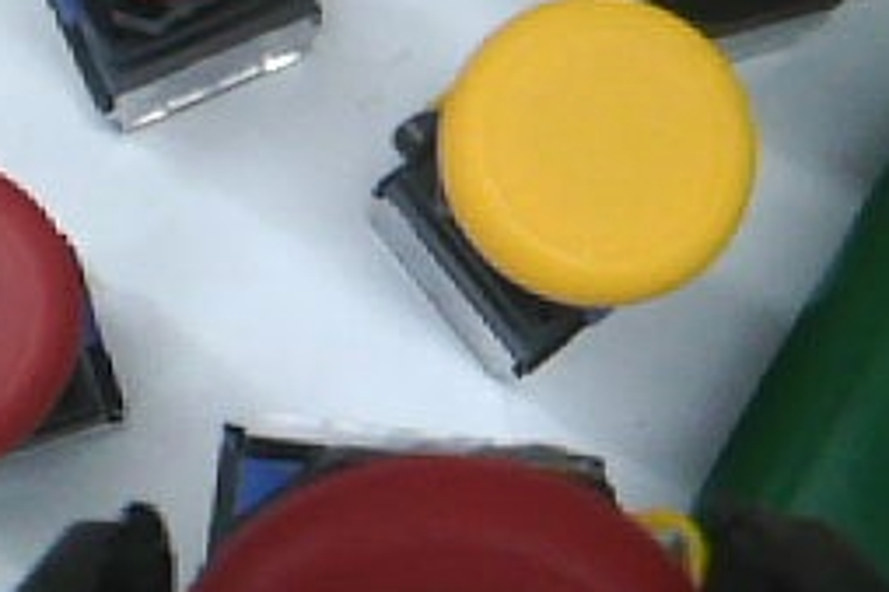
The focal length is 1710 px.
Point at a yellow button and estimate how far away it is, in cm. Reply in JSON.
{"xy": [593, 141], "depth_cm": 20.3}
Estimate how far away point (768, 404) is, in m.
0.213
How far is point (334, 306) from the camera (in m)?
0.272
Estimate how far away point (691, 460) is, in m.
0.275
